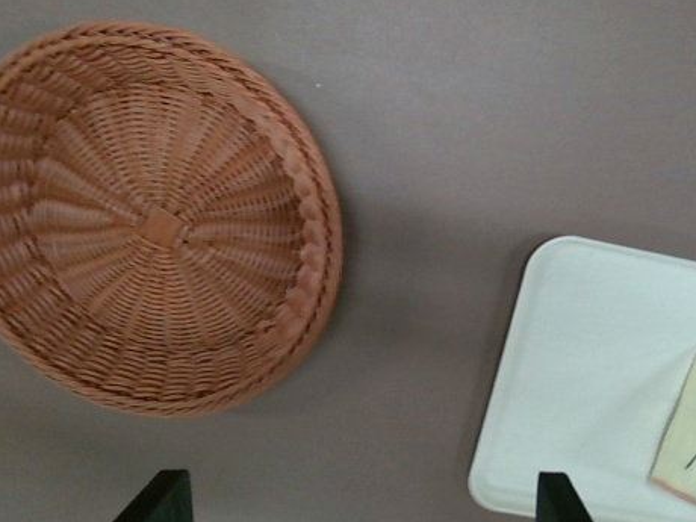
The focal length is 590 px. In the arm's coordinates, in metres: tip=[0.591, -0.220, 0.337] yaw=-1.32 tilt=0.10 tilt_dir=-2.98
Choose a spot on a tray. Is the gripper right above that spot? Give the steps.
Tray: at (612, 320)
Where the gripper would land: (398, 249)
Gap right in the image ≈ 0.181 m
Gap up in the image ≈ -0.064 m
Image right, in the arm's axes = (cos(yaw), sin(yaw)) = (cos(-1.32), sin(-1.32)) = (0.248, -0.969)
Image up, in the arm's axes = (-sin(yaw), cos(yaw)) = (0.969, 0.248)
Move = gap right × image right + gap up × image up = 0.181 × (0.248, -0.969) + (-0.064) × (0.969, 0.248) = (-0.017, -0.191) m
Target = tip + move = (0.591, -0.220) + (-0.017, -0.191) = (0.574, -0.411) m
Length of the move = √((-0.017)² + (-0.191)²) = 0.192 m
Lined up (within 0.02 m)? 0.192 ≥ 0.02, so no
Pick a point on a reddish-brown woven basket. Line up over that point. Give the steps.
Reddish-brown woven basket: at (144, 221)
Where the gripper would land: (398, 249)
Gap right in the image ≈ -0.201 m
Gap up in the image ≈ 0.028 m
Image right, in the arm's axes = (cos(yaw), sin(yaw)) = (cos(-1.32), sin(-1.32)) = (0.248, -0.969)
Image up, in the arm's axes = (-sin(yaw), cos(yaw)) = (0.969, 0.248)
Move = gap right × image right + gap up × image up = -0.201 × (0.248, -0.969) + 0.028 × (0.969, 0.248) = (-0.023, 0.202) m
Target = tip + move = (0.591, -0.220) + (-0.023, 0.202) = (0.568, -0.018) m
Length of the move = √((-0.023)² + 0.202²) = 0.203 m
Lined up already (within 0.02 m)? 0.203 ≥ 0.02, so no
